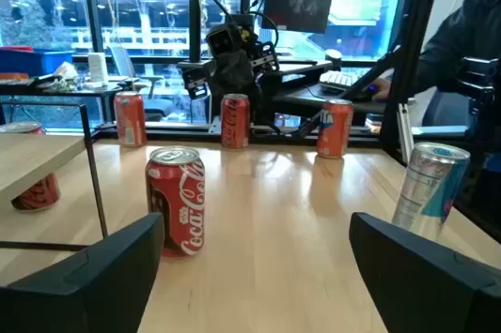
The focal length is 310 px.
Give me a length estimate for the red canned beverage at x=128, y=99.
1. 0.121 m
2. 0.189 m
1
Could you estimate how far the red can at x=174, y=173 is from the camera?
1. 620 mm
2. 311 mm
2
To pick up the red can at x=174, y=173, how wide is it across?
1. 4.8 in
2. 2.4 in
2
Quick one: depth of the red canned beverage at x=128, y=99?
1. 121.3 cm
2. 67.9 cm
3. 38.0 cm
2
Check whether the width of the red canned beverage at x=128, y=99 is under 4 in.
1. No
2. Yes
2
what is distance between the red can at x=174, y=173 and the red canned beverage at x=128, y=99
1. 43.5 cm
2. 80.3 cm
1
